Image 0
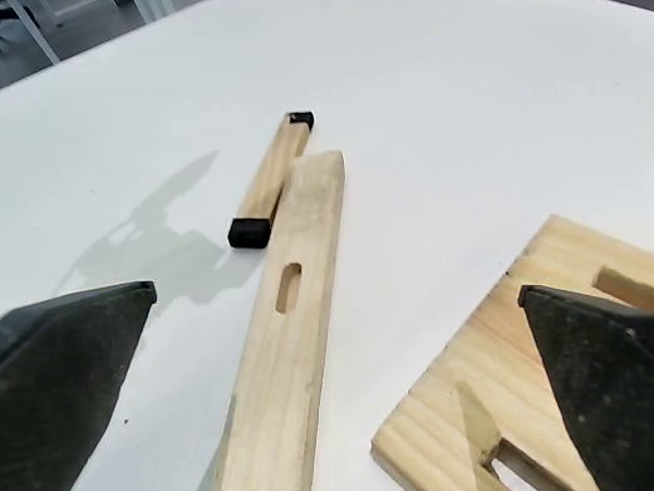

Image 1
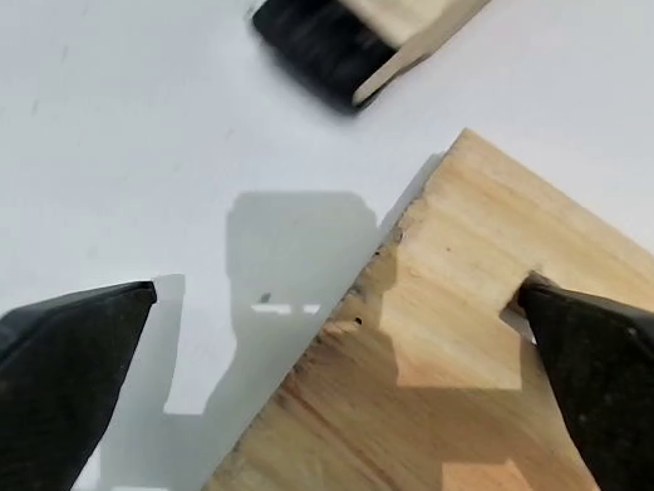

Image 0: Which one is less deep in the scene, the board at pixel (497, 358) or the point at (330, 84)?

The board at pixel (497, 358).

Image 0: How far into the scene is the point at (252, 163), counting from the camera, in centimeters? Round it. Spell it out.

Twenty-nine centimetres.

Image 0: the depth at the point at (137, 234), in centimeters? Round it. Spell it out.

Twenty-seven centimetres.

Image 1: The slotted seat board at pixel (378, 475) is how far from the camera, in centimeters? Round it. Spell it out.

Eight centimetres.

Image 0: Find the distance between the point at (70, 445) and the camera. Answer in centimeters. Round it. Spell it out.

Seven centimetres.

